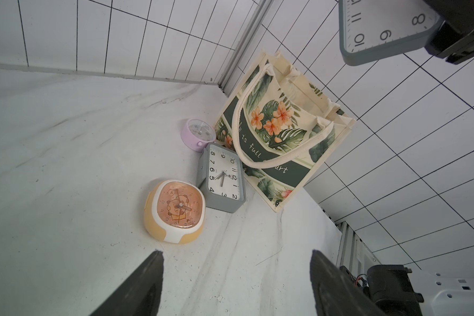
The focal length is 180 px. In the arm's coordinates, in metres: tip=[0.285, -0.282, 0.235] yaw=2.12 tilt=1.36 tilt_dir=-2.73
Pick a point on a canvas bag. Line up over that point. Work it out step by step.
Canvas bag: pixel (282, 125)
Spot straight below the gripper: below the image
Offset right in the image ~ 0.130 m
Offset up in the image ~ 0.262 m
Image right, in the arm's axes = (cos(yaw), sin(yaw)) = (cos(2.12), sin(2.12)) = (-0.522, 0.853)
Image up, in the arm's axes = (-sin(yaw), cos(yaw)) = (-0.853, -0.522)
Move = offset right * image right + offset up * image up = 0.130 * (-0.522, 0.853) + 0.262 * (-0.853, -0.522) = (-0.291, -0.026) m
Goal = tip + move = (0.285, -0.282) + (-0.291, -0.026) = (-0.006, -0.308) m
Distance to move = sqrt((-0.291)**2 + (-0.026)**2) = 0.292 m
Lined up before the move (within 0.02 m)? 0.292 >= 0.02, so no
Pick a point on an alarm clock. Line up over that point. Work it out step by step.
Alarm clock: pixel (174, 211)
Spot straight below the gripper: below the image
Offset right in the image ~ 0.000 m
Offset up in the image ~ 0.124 m
Image right, in the arm's axes = (cos(yaw), sin(yaw)) = (cos(2.12), sin(2.12)) = (-0.522, 0.853)
Image up, in the arm's axes = (-sin(yaw), cos(yaw)) = (-0.853, -0.522)
Move = offset right * image right + offset up * image up = 0.000 * (-0.522, 0.853) + 0.124 * (-0.853, -0.522) = (-0.106, -0.065) m
Goal = tip + move = (0.285, -0.282) + (-0.106, -0.065) = (0.179, -0.347) m
Distance to move = sqrt((-0.106)**2 + (-0.065)**2) = 0.124 m
Lined up before the move (within 0.02 m)? 0.124 >= 0.02, so no
